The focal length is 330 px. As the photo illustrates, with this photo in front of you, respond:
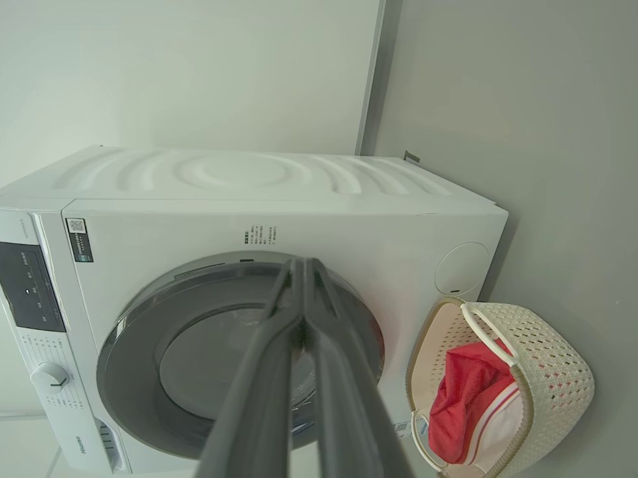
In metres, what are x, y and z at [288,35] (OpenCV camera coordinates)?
(-0.087, -0.557, 0.919)

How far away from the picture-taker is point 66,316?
475 mm

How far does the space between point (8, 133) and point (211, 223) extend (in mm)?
887

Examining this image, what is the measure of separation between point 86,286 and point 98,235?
9.1 cm

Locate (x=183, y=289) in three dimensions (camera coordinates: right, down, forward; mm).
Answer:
(-191, 71, 440)

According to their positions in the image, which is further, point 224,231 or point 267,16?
point 267,16

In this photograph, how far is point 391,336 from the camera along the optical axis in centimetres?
57.9

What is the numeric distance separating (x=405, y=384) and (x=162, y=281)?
493 mm

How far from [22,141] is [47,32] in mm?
306

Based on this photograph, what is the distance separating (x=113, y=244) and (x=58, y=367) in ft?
0.91

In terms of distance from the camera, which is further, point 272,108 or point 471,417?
point 272,108

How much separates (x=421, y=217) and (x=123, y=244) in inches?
17.46

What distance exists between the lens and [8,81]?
2.669 feet

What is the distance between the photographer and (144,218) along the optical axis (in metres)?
0.44

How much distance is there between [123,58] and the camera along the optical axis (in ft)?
2.83

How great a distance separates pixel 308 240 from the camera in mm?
487

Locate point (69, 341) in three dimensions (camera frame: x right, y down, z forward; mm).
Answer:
(-420, 172, 495)

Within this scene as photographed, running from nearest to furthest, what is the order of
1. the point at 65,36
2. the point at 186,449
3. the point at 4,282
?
1. the point at 4,282
2. the point at 186,449
3. the point at 65,36

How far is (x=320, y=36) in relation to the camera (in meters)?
0.93

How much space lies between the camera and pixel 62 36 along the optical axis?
81.0 centimetres

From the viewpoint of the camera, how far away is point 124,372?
467mm

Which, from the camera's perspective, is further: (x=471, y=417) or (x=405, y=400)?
(x=405, y=400)

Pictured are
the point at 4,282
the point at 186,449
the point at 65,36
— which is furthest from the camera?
the point at 65,36
